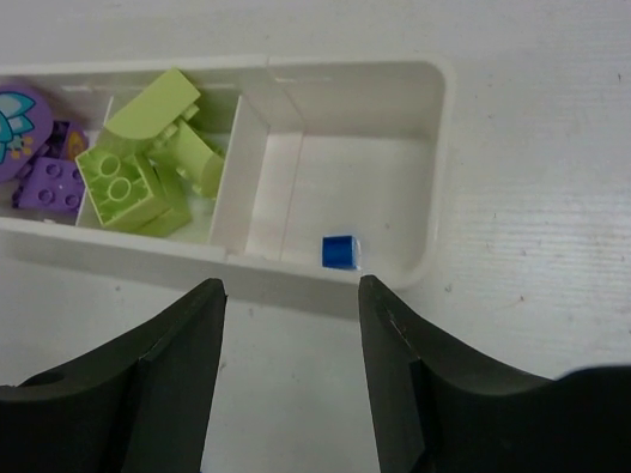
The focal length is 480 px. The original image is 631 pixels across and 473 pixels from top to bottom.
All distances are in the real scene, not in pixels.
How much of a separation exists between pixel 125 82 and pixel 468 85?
0.185m

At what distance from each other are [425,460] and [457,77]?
0.225m

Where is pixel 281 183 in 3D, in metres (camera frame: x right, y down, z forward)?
(-0.019, -0.030, 0.264)

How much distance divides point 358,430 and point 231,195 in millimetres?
131

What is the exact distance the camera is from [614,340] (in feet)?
0.665

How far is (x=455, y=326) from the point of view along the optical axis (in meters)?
0.224

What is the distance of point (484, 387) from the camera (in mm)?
65

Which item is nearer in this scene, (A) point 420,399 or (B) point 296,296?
(A) point 420,399

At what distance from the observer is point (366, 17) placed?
27.5 cm

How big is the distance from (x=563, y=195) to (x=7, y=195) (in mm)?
324

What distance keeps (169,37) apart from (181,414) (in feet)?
0.960

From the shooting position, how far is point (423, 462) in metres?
0.068

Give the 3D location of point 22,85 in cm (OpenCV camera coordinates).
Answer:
(-17.0, -8.8, 26.7)

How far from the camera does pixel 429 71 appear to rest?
195 mm

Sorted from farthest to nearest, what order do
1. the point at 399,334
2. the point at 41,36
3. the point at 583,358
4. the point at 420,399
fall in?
the point at 41,36 > the point at 583,358 > the point at 399,334 > the point at 420,399

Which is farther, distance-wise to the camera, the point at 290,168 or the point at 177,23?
the point at 177,23

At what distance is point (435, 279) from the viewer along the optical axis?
0.231m

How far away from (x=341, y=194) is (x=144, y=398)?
18.8 cm

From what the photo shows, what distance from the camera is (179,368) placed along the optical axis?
0.097 m

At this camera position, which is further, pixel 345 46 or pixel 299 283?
pixel 345 46

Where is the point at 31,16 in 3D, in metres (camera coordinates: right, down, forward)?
(-0.233, -0.181, 0.376)

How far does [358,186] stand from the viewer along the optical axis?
9.93 inches

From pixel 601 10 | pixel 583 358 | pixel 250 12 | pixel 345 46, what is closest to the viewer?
pixel 583 358
